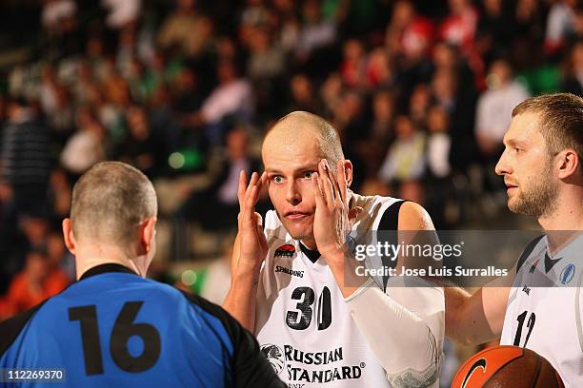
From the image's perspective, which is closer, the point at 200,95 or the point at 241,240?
the point at 241,240

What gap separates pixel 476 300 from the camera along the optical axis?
838cm

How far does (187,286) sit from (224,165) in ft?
11.0

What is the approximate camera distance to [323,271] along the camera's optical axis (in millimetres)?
8008

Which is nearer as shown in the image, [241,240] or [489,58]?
[241,240]

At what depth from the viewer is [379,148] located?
1956 cm

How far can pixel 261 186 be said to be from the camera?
8.00 m

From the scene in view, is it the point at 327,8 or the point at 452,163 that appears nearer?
the point at 452,163

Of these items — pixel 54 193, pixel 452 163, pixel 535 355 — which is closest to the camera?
pixel 535 355

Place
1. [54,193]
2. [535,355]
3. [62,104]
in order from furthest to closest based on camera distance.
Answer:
[62,104] → [54,193] → [535,355]

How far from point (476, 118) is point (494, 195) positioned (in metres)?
0.84

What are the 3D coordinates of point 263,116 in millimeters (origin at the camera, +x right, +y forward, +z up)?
(-335, 23359, 926)

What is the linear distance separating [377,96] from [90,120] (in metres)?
5.61

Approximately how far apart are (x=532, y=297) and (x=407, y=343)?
0.75 m

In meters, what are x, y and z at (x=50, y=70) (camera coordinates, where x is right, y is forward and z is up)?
(-3.48, 28.34, 1.79)

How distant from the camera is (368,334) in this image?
7.23 meters

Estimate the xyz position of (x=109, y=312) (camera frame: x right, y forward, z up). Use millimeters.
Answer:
(-599, 6426, -389)

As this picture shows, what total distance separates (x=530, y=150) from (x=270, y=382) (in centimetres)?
179

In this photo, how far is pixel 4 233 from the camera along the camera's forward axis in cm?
2197

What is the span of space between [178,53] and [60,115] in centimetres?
184

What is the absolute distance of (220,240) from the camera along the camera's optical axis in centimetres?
2056

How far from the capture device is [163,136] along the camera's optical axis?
22844 mm

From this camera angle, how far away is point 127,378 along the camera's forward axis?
6.29 meters
